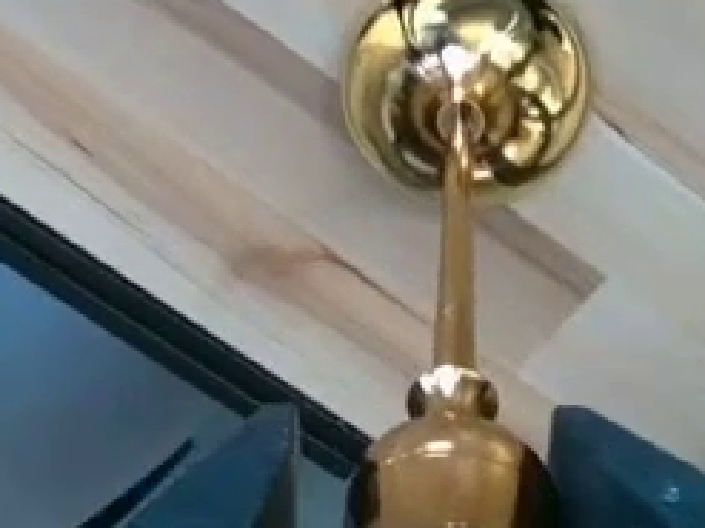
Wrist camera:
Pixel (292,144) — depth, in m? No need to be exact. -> 0.28 metres
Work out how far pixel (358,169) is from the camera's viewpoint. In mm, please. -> 280 millimetres
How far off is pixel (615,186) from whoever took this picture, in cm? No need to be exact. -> 27 centimetres
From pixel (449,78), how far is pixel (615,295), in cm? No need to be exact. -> 9 centimetres
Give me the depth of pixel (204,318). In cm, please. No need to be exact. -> 32 centimetres
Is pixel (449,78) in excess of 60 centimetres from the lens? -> No
